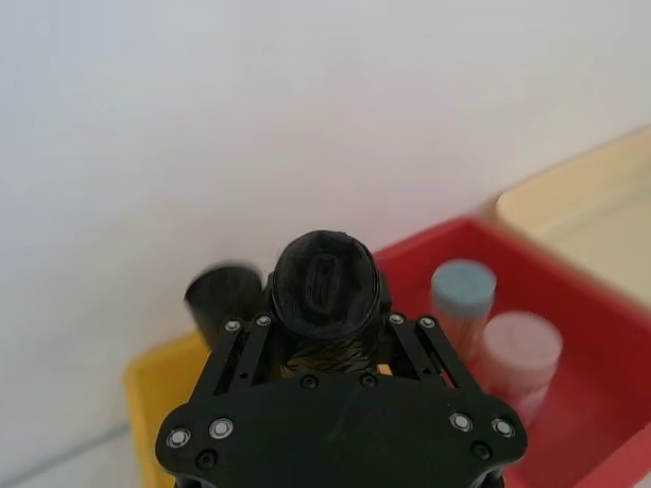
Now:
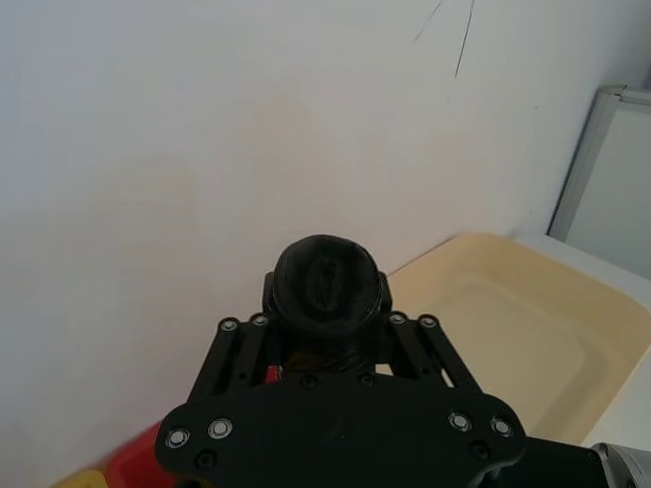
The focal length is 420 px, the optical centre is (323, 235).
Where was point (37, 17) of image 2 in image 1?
out of view
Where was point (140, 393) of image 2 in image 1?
[370, 185]
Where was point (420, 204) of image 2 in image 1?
[625, 42]
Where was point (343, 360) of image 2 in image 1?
moved
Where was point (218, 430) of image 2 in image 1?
on the gripper
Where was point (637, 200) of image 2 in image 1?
out of view
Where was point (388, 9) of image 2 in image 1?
out of view
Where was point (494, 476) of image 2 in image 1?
on the gripper
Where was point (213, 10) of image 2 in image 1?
out of view
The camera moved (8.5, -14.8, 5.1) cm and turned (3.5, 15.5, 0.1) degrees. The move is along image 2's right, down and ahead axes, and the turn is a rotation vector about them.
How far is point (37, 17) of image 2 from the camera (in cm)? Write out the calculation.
Match in image 1: out of view, so can't triangulate
Estimated depth ≈ 18.6 cm
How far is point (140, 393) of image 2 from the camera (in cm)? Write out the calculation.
Match in image 1: (370, 185)
Lens distortion: small
Corrected for the turn = (370, 185) rotated by (-3.5, -15.5, -0.1) degrees = (256, 211)
Disparity in y = 211 - 393 = -182 px
Pixels from centre = 211 - 235 = -24 px
Depth = (focal length * move down - pixels from centre * move ahead) / disparity = (420 * (-14.8) - (-24) * 5.1) / (-182) = (-6216 - (-122.4)) / (-182) = -6093.6 / (-182) = 33.5 cm
